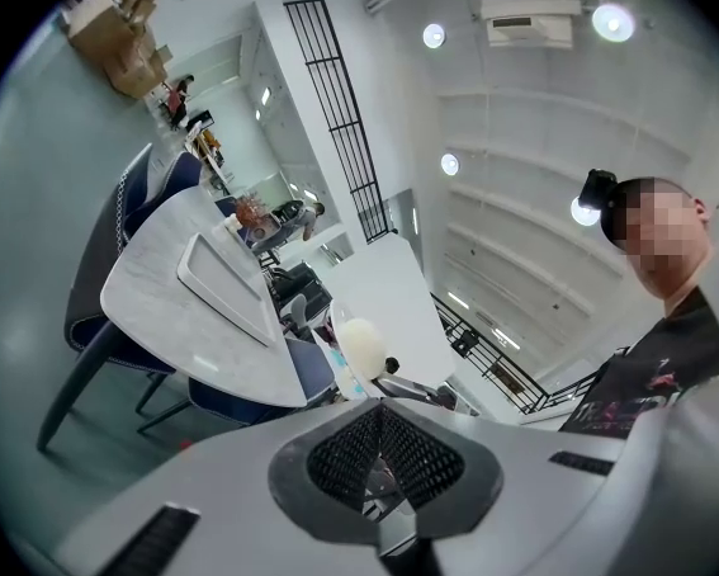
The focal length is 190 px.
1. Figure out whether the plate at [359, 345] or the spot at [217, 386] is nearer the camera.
The plate at [359, 345].
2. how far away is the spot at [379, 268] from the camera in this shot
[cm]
423.4 cm.
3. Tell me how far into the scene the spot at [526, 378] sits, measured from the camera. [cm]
311.4 cm.
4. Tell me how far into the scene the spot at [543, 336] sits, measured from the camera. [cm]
421.2 cm.
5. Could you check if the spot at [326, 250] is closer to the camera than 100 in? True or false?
False.
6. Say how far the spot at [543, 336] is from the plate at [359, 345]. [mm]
6961 mm.
